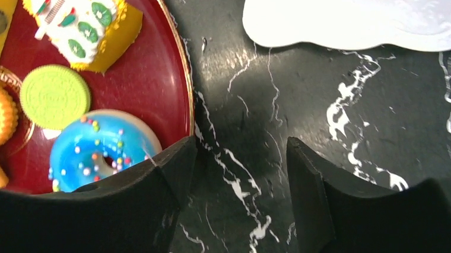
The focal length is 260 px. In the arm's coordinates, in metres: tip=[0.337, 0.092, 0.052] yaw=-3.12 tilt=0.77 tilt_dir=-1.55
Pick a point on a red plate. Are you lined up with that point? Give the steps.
Red plate: pixel (143, 87)
Where the gripper would land if lowered straight down: (240, 131)
Offset right in the picture ≈ -0.066 m
Offset up in the picture ≈ 0.032 m
Picture right, in the arm's axes = (cos(yaw), sin(yaw)) = (cos(-3.12), sin(-3.12)) = (-1.000, -0.022)
Picture up, in the arm's axes = (-sin(yaw), cos(yaw)) = (0.022, -1.000)
Move = offset right * picture right + offset up * picture up = -0.066 * (-1.000, -0.022) + 0.032 * (0.022, -1.000) = (0.067, -0.031) m
Target = tip + move = (0.337, 0.092) + (0.067, -0.031) = (0.404, 0.061) m
Distance to move = sqrt(0.067^2 + (-0.031)^2) = 0.074 m
Lined up (within 0.02 m)? 0.074 >= 0.02, so no
